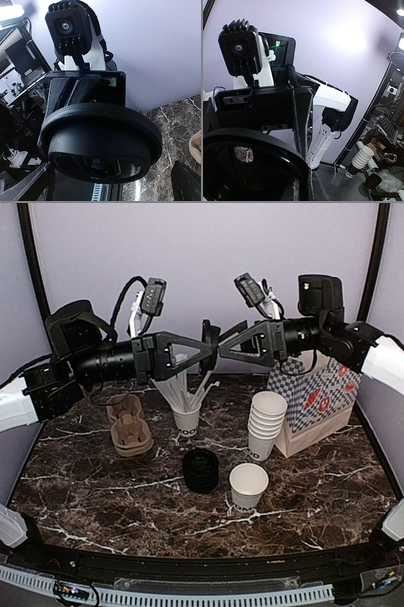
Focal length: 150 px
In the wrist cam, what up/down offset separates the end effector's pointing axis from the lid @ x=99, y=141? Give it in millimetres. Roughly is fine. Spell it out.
Up thirty-five millimetres
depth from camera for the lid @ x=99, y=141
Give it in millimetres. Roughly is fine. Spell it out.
Seventy-five millimetres
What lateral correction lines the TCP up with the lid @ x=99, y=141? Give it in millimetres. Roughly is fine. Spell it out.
Left seven millimetres
